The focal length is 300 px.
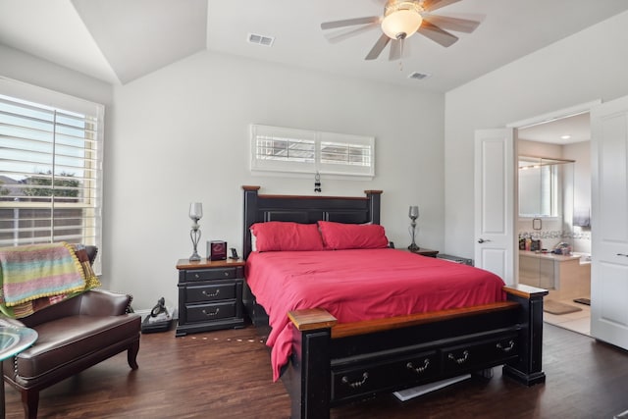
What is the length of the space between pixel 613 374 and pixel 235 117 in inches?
173

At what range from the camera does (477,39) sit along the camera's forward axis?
3434 mm

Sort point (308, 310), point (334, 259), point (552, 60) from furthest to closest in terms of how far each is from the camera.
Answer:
point (552, 60), point (334, 259), point (308, 310)

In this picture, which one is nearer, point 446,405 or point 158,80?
point 446,405

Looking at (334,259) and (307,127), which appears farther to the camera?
(307,127)

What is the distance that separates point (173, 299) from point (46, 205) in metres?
1.57

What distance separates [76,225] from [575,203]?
7777mm

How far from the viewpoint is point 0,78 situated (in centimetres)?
253

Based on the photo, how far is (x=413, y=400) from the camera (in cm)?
203

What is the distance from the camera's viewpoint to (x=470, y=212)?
4.59 meters

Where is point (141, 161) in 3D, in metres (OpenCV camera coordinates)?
(-1.96, -0.55, 3.46)

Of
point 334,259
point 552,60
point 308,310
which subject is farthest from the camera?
point 552,60

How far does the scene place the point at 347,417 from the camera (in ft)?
6.11

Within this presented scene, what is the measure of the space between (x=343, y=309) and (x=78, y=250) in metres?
2.24

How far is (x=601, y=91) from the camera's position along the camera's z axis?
3094 mm

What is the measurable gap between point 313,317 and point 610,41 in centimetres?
392

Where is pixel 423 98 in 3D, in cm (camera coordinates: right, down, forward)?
(175, -178, 488)

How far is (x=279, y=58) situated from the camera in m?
3.91

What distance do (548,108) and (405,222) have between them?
2.23 metres

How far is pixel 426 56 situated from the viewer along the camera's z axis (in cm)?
383

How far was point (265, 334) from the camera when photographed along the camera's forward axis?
269cm

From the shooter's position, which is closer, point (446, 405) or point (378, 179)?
point (446, 405)

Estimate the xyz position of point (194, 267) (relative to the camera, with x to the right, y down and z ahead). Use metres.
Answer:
(-1.22, 0.59, 3.12)
